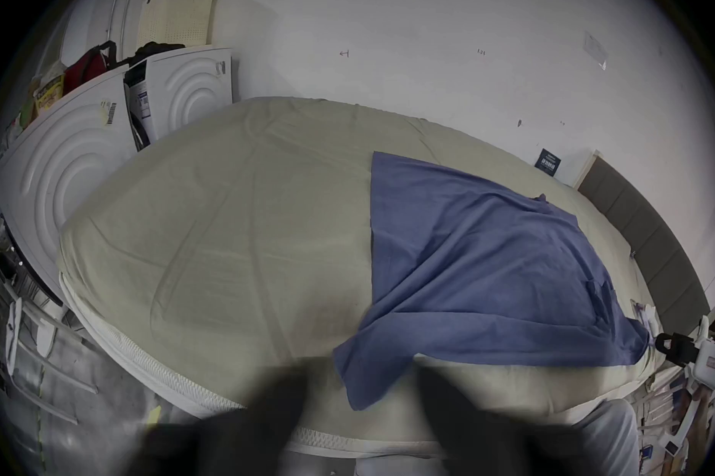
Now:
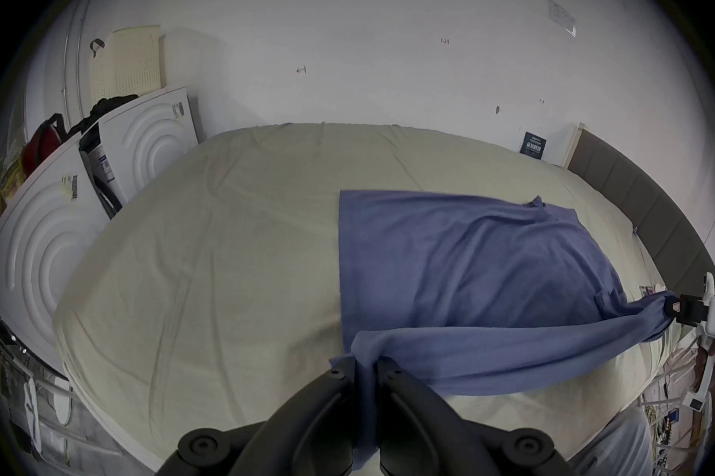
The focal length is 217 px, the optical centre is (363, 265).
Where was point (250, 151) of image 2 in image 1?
[289, 113]
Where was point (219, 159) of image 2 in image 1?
[258, 114]
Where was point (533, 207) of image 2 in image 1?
[538, 201]
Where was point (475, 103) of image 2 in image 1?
[498, 113]
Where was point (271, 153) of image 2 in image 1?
[309, 117]
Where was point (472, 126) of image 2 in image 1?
[493, 133]
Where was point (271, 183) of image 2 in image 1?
[311, 136]
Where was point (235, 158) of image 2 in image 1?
[275, 116]
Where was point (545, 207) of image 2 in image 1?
[548, 204]
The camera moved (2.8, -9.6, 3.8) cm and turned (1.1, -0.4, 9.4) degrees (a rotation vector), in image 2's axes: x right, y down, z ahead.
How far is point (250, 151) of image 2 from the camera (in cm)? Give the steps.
Same point in image 1: (289, 113)
Lens distortion: too large to triangulate
Depth ≈ 55.1 cm
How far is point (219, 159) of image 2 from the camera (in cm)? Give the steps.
Same point in image 1: (258, 114)
Lens distortion: too large to triangulate
Depth ≈ 52.3 cm
